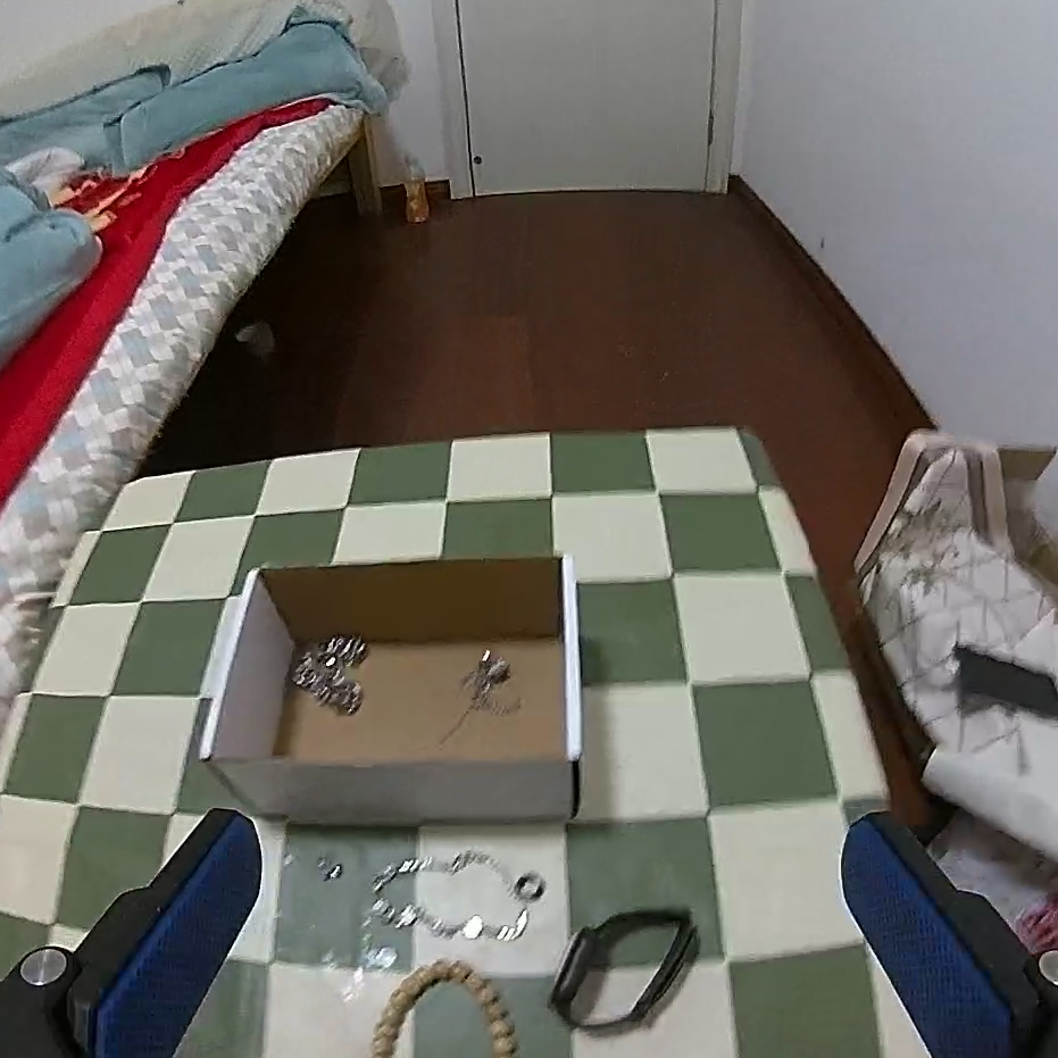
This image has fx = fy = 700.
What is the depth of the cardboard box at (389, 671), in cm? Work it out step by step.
True size ≈ 13.5 cm
Opposite edges: (388, 563), (392, 823)
Size in the image = √((392 − 388)² + (823 − 563)²) = 260 px
Distance from the camera = focal length × true size / size in the image = 700 × 13.5 / 260 = 36.3 cm
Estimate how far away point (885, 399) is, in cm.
126.0
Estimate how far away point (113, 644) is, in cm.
41.7
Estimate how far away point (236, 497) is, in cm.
50.1
